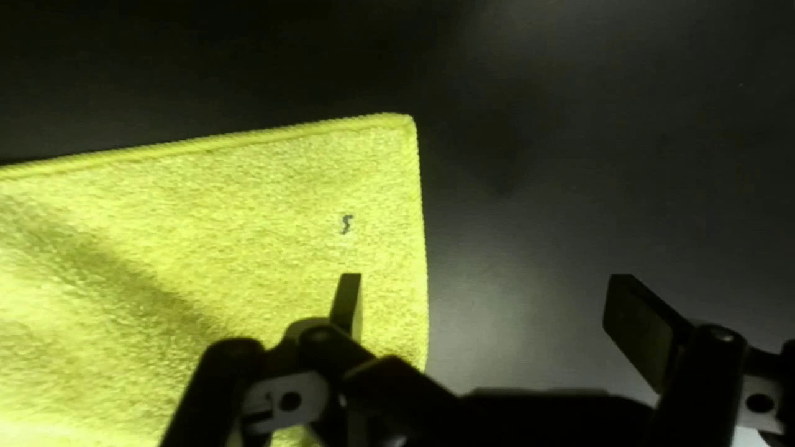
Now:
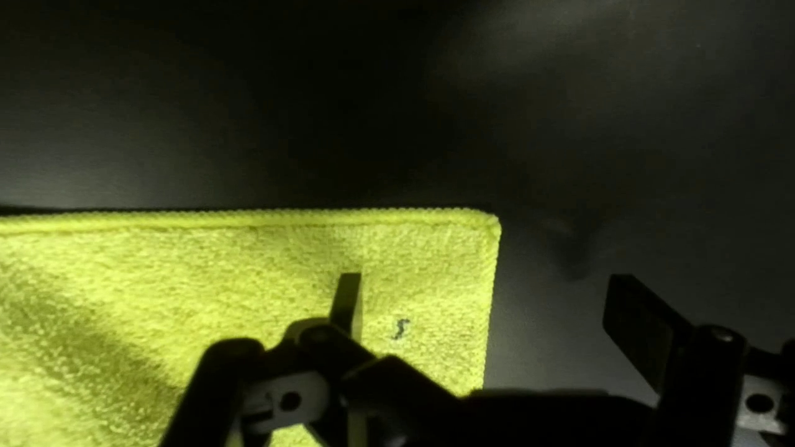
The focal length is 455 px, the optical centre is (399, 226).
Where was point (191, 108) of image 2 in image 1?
[143, 56]
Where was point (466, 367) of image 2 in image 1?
[408, 252]
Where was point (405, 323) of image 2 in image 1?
[349, 218]
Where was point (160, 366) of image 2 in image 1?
[154, 276]
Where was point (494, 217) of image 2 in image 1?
[408, 117]
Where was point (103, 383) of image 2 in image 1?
[108, 288]
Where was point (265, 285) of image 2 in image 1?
[227, 198]
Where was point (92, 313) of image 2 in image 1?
[93, 236]
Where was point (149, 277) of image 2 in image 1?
[133, 202]
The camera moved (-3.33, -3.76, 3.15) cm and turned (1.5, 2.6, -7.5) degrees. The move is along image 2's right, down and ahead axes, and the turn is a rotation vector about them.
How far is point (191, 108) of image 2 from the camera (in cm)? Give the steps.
Match in image 1: (143, 56)
Lens distortion: small
With the camera's turn undone = (143, 56) rotated by (-1.5, -2.6, 7.5) degrees = (142, 32)
Shift in y = 32 − 108 = -76 px
Pixels from centre = 32 − 226 = -194 px
Depth = (focal length × move down − pixels from centre × move ahead) / shift = (455 × (-3.76) − (-194) × 3.15) / (-76) = (-1710.8 − (-611.1)) / (-76) = -1099.7 / (-76) = 14.5 cm
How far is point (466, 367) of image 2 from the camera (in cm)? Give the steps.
Match in image 1: (408, 252)
Lens distortion: small
With the camera's turn undone = (408, 252) rotated by (-1.5, -2.6, 7.5) degrees = (383, 264)
Shift in y = 264 − 367 = -103 px
Pixels from centre = 264 − 226 = 38 px
Depth = (focal length × move down − pixels from centre × move ahead) / shift = (455 × (-3.76) − 38 × 3.15) / (-103) = (-1710.8 − 119.7) / (-103) = -1830.5 / (-103) = 17.8 cm
